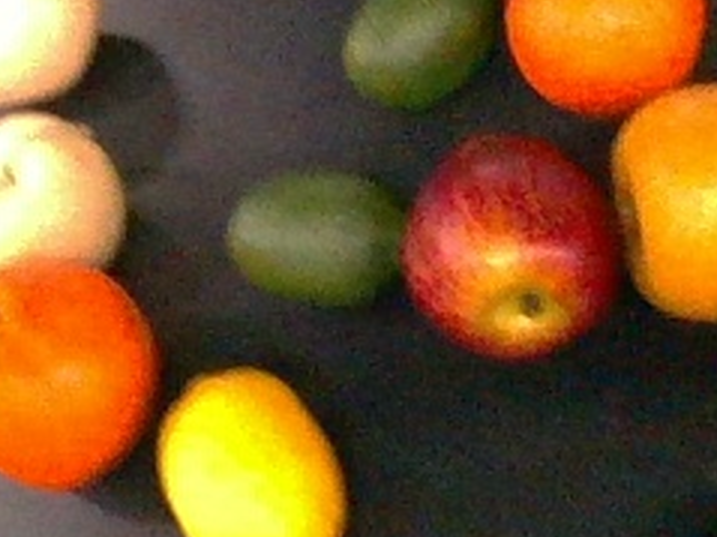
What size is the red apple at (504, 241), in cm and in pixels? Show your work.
Physical span ≈ 8.1 cm
Opposite edges: (436, 173), (589, 326)
Span in pixels = √((589 − 436)² + (326 − 173)²) = 216 px
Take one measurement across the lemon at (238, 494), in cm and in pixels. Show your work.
Physical span ≈ 6.4 cm
Opposite edges: (182, 523), (332, 448)
Span in pixels = √((332 − 182)² + (523 − 448)²) = 168 px
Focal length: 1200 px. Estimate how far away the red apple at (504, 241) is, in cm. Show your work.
Distance from the camera = focal length × physical span / span in pixels = 1200 × 8.1 / 216 = 45.0 cm
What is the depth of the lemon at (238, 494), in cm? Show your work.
Distance from the camera = focal length × physical span / span in pixels = 1200 × 6.4 / 168 = 45.7 cm
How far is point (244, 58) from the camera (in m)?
0.629
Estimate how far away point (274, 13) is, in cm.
63.7
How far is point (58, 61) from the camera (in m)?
0.620
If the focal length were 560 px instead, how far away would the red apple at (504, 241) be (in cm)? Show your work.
Distance from the camera = focal length × physical span / span in pixels = 560 × 8.1 / 216 = 21.0 cm
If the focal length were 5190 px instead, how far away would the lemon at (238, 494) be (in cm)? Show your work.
Distance from the camera = focal length × physical span / span in pixels = 5190 × 6.4 / 168 = 197.7 cm
